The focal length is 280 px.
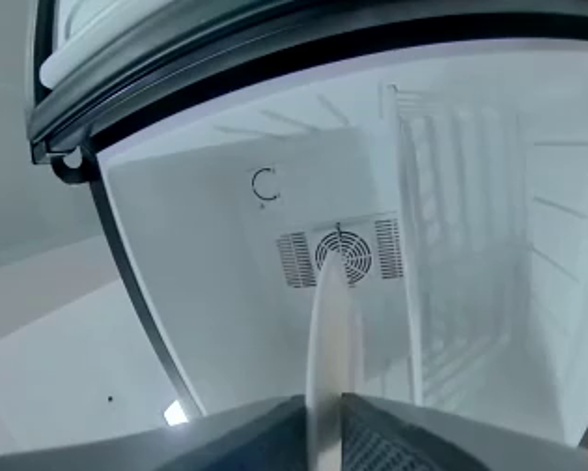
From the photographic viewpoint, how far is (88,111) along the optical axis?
15.5 cm

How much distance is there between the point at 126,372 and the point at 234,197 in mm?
2849

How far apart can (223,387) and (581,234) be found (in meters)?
0.422

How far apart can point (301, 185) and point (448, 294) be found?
0.865 ft

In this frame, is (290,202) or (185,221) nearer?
(185,221)

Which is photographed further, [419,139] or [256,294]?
[256,294]

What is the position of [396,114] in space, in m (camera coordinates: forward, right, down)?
(0.185, 0.071, -0.087)

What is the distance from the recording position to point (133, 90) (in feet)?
0.467

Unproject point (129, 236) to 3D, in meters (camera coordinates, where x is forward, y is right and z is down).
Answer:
(0.239, -0.148, -0.001)

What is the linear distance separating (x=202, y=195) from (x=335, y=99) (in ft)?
0.646

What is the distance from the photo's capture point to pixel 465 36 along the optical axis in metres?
0.118

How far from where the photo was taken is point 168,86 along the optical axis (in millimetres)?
148

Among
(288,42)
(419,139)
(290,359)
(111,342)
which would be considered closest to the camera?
(288,42)

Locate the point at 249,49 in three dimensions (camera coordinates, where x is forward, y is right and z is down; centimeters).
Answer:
(12.6, -2.3, -9.0)

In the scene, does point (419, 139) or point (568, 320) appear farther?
point (419, 139)

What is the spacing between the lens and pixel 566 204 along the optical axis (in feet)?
0.693

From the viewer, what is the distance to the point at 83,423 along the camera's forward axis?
5.986 ft

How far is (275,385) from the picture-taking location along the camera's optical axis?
39.3 centimetres

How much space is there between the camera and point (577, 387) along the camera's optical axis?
18.5 centimetres

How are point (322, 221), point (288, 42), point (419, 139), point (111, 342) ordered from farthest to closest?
point (111, 342) → point (322, 221) → point (419, 139) → point (288, 42)

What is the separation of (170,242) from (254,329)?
18.1 cm

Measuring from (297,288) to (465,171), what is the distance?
294 millimetres

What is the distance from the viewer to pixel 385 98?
186 mm
